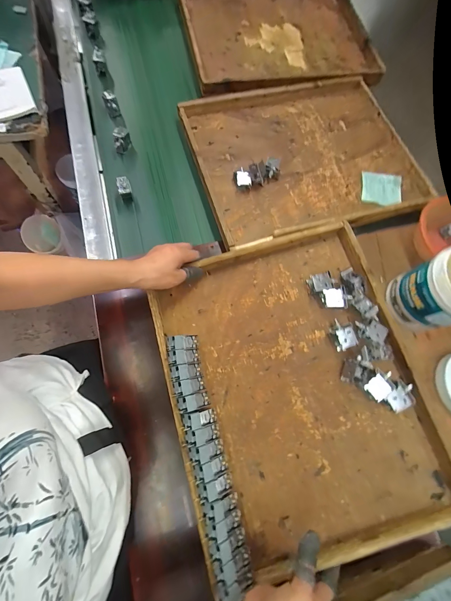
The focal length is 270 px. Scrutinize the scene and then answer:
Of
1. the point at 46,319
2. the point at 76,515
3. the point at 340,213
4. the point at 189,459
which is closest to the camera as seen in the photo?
the point at 76,515

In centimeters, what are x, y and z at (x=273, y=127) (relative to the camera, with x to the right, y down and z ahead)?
(11.6, -42.1, 64.4)

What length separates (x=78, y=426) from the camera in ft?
1.121

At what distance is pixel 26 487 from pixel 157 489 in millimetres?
273

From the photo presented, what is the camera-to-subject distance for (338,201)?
0.590 metres

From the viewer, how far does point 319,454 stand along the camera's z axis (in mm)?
426

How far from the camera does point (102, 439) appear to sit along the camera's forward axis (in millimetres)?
345

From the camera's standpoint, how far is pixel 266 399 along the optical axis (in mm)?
452

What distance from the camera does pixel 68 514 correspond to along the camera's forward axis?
231 millimetres

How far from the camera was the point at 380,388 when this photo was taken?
425mm

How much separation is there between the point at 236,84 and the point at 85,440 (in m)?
0.776

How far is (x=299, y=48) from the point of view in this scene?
28.53 inches

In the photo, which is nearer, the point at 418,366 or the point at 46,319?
the point at 418,366

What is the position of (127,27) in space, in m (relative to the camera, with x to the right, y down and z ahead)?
(-0.277, -0.773, 0.751)

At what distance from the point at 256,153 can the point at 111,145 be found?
1.063 feet

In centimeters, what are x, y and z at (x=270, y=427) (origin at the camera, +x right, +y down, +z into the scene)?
(7.4, 21.0, 43.9)

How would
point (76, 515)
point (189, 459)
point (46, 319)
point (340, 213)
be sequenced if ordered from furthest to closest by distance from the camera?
point (46, 319)
point (340, 213)
point (189, 459)
point (76, 515)

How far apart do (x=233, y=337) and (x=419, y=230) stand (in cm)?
45.5

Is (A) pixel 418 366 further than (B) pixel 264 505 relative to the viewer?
Yes

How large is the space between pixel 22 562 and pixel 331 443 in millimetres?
397

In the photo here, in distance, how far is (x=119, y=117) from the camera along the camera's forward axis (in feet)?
2.053

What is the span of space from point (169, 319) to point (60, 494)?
293 mm

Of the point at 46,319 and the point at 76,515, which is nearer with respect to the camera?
the point at 76,515
